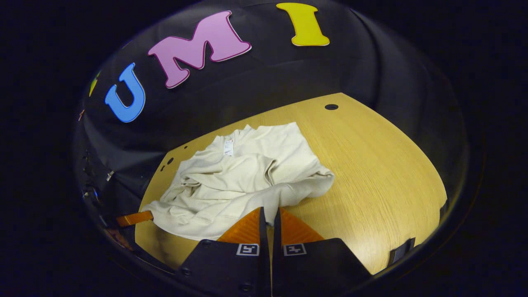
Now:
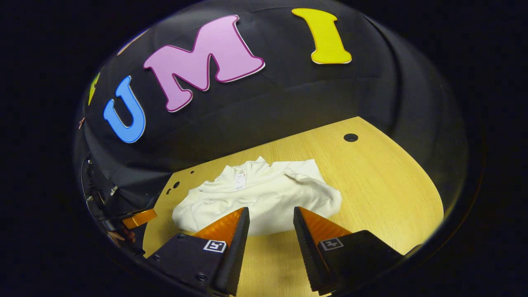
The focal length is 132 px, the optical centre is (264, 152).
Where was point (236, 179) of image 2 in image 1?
[225, 145]
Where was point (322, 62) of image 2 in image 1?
[301, 45]
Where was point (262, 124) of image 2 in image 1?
[250, 97]
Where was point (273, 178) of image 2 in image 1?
[258, 140]
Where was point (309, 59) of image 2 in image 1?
[290, 42]
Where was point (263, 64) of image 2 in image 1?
[250, 47]
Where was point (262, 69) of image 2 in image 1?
[249, 51]
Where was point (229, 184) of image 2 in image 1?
[219, 150]
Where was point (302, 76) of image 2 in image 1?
[284, 55]
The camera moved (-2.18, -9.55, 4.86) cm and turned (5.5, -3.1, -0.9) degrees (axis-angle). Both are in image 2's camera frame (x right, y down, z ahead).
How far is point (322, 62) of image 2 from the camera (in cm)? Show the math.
Match in image 1: (301, 45)
Lens distortion: too large to triangulate
Depth by eye ≈ 31.0 cm
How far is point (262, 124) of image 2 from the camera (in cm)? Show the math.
Match in image 1: (250, 97)
Lens distortion: too large to triangulate
Depth by eye ≈ 49.9 cm
